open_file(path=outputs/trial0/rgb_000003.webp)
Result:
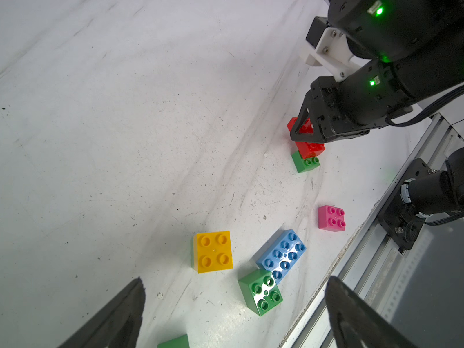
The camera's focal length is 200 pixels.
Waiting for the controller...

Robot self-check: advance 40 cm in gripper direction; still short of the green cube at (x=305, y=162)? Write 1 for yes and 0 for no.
0
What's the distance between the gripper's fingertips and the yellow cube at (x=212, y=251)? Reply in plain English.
Approximately 8.1 cm.
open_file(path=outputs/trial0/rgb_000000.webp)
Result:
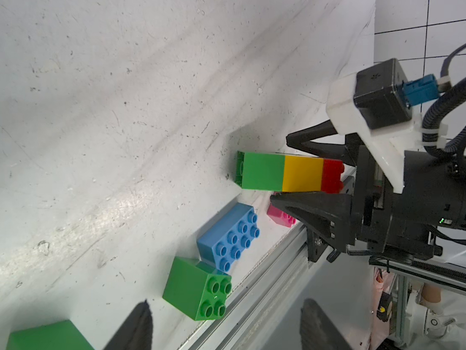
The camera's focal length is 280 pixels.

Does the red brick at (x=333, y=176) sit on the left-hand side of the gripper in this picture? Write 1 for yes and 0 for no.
0
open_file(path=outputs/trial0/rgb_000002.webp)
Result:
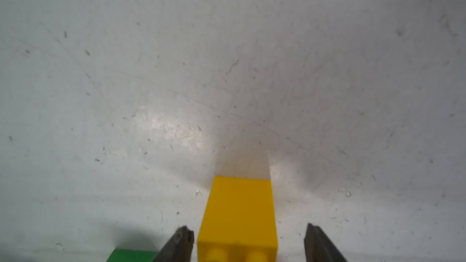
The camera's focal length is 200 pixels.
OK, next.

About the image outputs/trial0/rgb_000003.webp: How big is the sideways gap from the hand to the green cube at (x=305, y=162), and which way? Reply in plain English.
12.3 cm to the right, roughly.
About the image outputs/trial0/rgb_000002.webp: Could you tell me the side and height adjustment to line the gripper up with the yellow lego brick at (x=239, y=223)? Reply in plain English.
0.5 cm to the left and 1.3 cm up in the gripper's frame.
